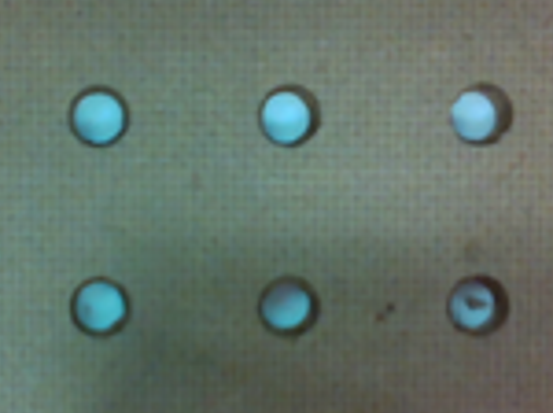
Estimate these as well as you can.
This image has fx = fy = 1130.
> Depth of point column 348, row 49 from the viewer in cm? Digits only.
15.3
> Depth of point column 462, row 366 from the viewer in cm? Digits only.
15.4
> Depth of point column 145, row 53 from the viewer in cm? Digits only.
15.0
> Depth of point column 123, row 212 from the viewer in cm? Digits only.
14.9
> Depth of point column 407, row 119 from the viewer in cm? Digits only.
15.4
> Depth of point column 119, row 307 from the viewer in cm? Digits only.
15.1
